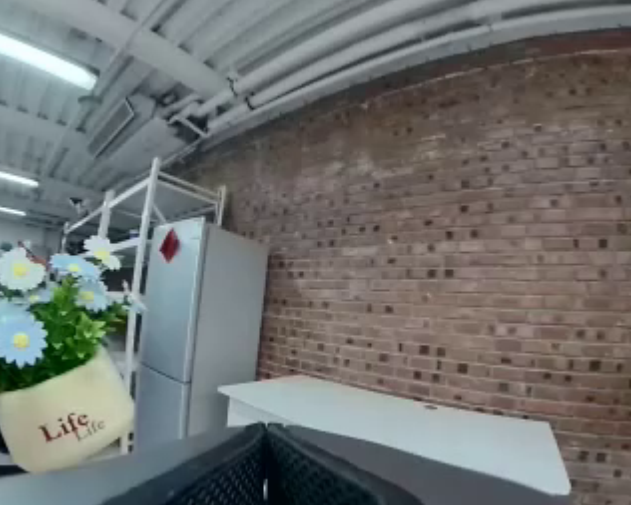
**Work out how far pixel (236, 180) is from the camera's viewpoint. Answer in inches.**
90.6 inches

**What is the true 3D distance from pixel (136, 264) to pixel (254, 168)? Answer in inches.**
43.4 inches

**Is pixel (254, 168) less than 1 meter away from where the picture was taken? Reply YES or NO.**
NO

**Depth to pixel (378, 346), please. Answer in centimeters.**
143.6 centimeters

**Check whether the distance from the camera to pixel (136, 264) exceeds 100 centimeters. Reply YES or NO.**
YES

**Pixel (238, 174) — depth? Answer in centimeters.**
230.7 centimeters

